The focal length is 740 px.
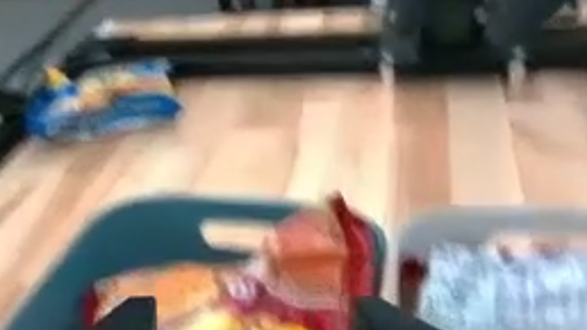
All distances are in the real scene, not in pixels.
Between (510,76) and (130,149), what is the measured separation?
32.1 cm

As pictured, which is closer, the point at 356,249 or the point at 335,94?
the point at 356,249

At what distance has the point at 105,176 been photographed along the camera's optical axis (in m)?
0.56

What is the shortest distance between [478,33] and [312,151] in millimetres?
211

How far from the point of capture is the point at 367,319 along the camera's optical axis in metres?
0.10

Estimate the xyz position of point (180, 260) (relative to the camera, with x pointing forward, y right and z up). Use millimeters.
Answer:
(379, -59, -50)

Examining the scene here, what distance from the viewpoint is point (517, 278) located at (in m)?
0.31

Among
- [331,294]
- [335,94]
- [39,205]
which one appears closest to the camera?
[331,294]

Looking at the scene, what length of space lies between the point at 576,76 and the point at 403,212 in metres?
0.25

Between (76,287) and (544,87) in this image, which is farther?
(544,87)

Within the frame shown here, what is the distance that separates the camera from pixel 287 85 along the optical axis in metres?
0.69

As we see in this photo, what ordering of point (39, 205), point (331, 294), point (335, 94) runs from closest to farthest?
point (331, 294)
point (39, 205)
point (335, 94)

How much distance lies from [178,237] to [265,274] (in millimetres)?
104

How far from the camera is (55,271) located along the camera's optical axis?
1.079 feet

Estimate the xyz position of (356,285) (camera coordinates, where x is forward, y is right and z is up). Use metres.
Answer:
(0.291, 0.023, -0.047)

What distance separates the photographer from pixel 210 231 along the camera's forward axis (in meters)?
0.37

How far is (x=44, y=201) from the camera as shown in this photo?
53.4 cm

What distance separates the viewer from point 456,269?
1.032 feet

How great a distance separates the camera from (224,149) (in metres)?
0.59

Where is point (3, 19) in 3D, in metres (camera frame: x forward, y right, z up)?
(3.674, -1.501, 0.757)

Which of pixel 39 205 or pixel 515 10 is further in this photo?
pixel 39 205

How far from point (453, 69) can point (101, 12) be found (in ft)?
9.79

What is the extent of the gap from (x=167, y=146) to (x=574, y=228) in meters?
0.35
